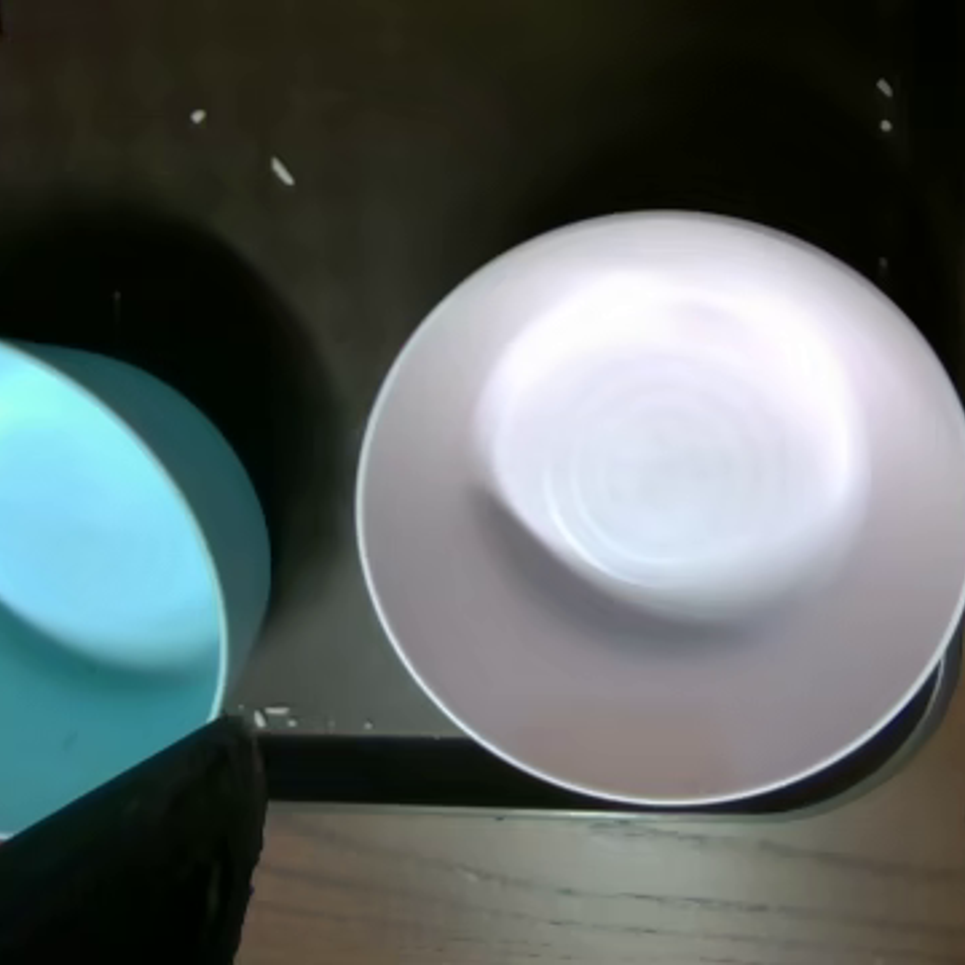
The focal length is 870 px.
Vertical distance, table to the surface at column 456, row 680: 0.043 meters
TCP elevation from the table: 0.123 meters
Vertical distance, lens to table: 0.202 meters
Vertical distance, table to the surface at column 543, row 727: 0.039 meters
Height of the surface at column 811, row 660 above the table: 0.024 meters
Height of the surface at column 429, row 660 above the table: 0.045 meters
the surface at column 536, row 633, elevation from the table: 0.017 meters
